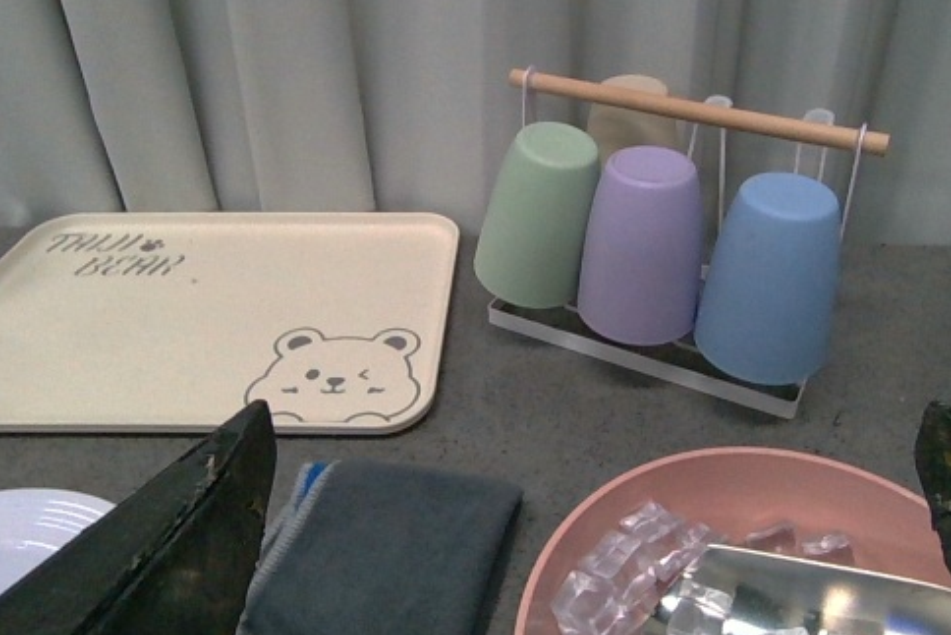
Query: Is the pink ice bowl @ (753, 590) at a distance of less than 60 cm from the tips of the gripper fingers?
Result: yep
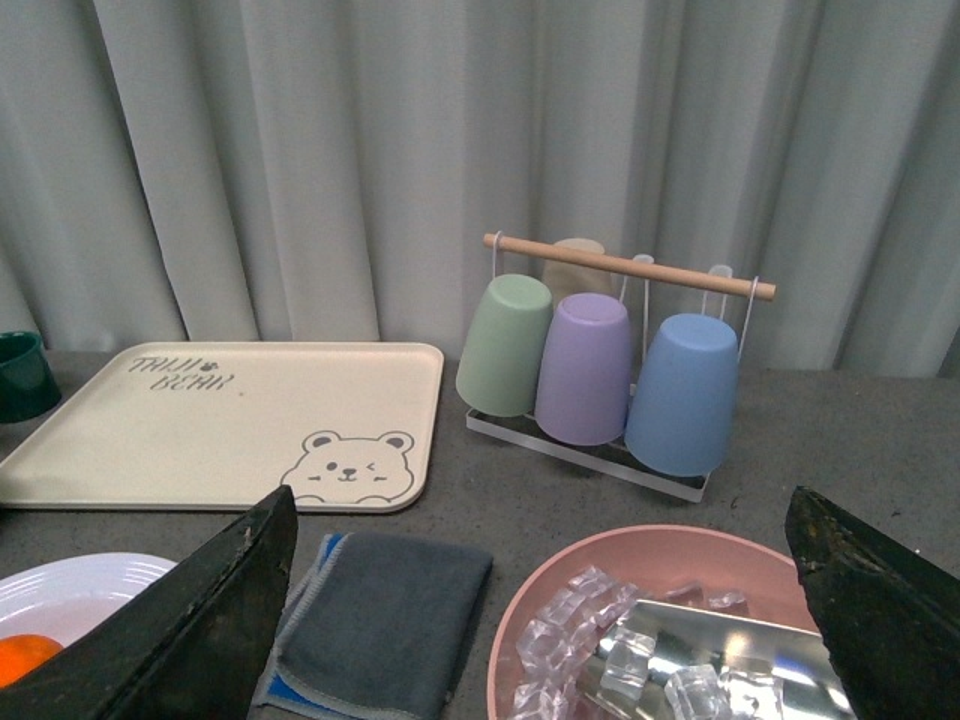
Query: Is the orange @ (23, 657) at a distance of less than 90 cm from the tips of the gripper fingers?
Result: yep
